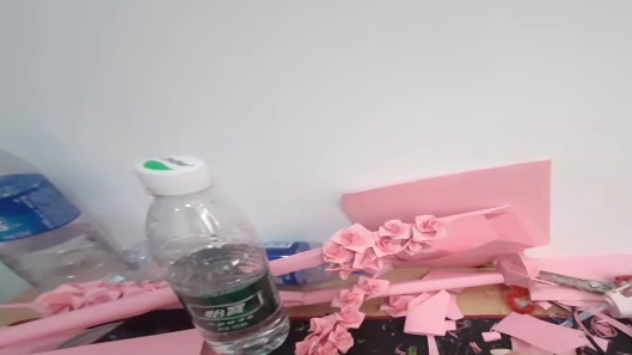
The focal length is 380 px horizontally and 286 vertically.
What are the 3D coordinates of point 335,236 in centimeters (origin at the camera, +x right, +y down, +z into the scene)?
(1.6, 7.0, 35.2)

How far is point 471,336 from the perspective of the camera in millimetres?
304

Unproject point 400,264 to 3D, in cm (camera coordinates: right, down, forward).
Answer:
(9.2, 13.3, 42.4)

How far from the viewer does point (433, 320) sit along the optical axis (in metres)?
0.33

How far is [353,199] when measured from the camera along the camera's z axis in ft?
1.23

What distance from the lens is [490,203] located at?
35.3 cm

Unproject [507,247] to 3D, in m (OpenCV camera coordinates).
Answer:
(0.185, 0.090, 0.336)

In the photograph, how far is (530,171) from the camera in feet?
1.08

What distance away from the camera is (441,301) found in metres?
0.34

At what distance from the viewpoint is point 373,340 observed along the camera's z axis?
324mm

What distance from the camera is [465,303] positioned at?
1.147 feet

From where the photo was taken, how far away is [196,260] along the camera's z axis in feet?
1.00
